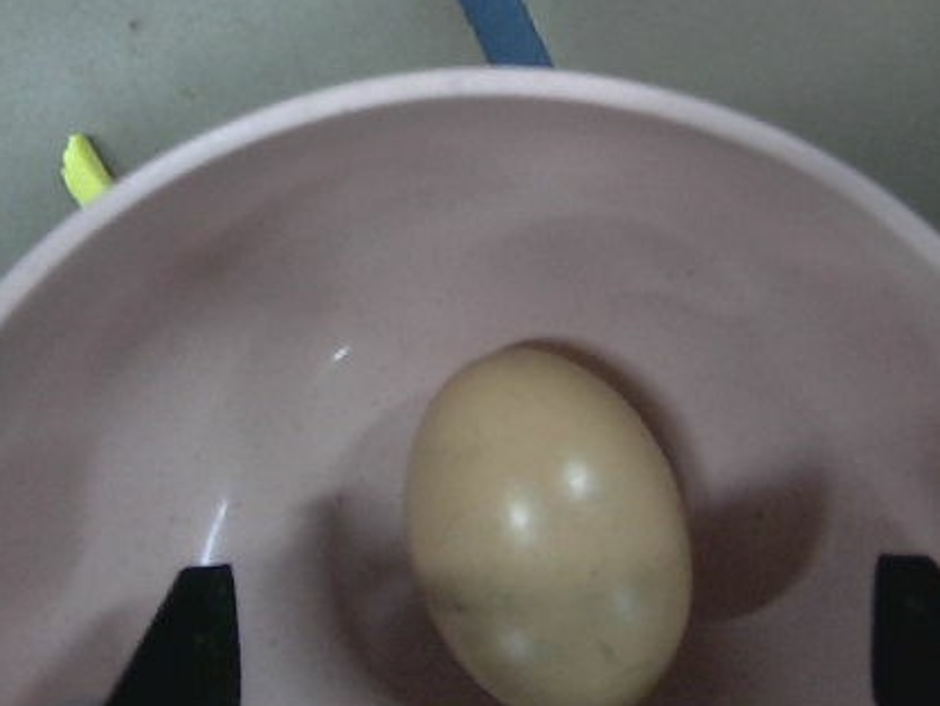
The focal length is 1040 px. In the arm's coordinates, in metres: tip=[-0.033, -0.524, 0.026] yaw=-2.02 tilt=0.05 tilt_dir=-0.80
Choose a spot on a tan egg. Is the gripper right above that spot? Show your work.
Tan egg: pixel (547, 533)
Where the gripper would land: (547, 588)
Gap right in the picture ≈ -0.001 m
Gap up in the picture ≈ 0.011 m
Picture right, in the arm's axes = (cos(yaw), sin(yaw)) = (cos(-2.02), sin(-2.02)) = (-0.434, -0.901)
Picture up, in the arm's axes = (-sin(yaw), cos(yaw)) = (0.901, -0.434)
Move = gap right × picture right + gap up × picture up = -0.001 × (-0.434, -0.901) + 0.011 × (0.901, -0.434) = (0.010, -0.004) m
New position = tip + move = (-0.033, -0.524) + (0.010, -0.004) = (-0.023, -0.528) m
Length of the move = √(0.010² + (-0.004)²) = 0.011 m
Lined up (within 0.02 m)? 0.011 < 0.02, so yes
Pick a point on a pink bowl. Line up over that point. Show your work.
Pink bowl: pixel (145, 347)
Where the gripper would land: (547, 588)
Gap right in the picture ≈ -0.061 m
Gap up in the picture ≈ 0.038 m
Picture right, in the arm's axes = (cos(yaw), sin(yaw)) = (cos(-2.02), sin(-2.02)) = (-0.434, -0.901)
Picture up, in the arm's axes = (-sin(yaw), cos(yaw)) = (0.901, -0.434)
Move = gap right × picture right + gap up × picture up = -0.061 × (-0.434, -0.901) + 0.038 × (0.901, -0.434) = (0.061, 0.038) m
New position = tip + move = (-0.033, -0.524) + (0.061, 0.038) = (0.028, -0.486) m
Length of the move = √(0.061² + 0.038²) = 0.072 m
Lined up before the move (within 0.02 m)? 0.072 ≥ 0.02, so no
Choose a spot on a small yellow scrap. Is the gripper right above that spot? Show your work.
Small yellow scrap: pixel (79, 169)
Where the gripper would land: (547, 588)
Gap right in the picture ≈ -0.080 m
Gap up in the picture ≈ 0.065 m
Picture right, in the arm's axes = (cos(yaw), sin(yaw)) = (cos(-2.02), sin(-2.02)) = (-0.434, -0.901)
Picture up, in the arm's axes = (-sin(yaw), cos(yaw)) = (0.901, -0.434)
Move = gap right × picture right + gap up × picture up = -0.080 × (-0.434, -0.901) + 0.065 × (0.901, -0.434) = (0.093, 0.044) m
New position = tip + move = (-0.033, -0.524) + (0.093, 0.044) = (0.060, -0.480) m
Length of the move = √(0.093² + 0.044²) = 0.103 m
Lined up (within 0.02 m)? 0.103 ≥ 0.02, so no
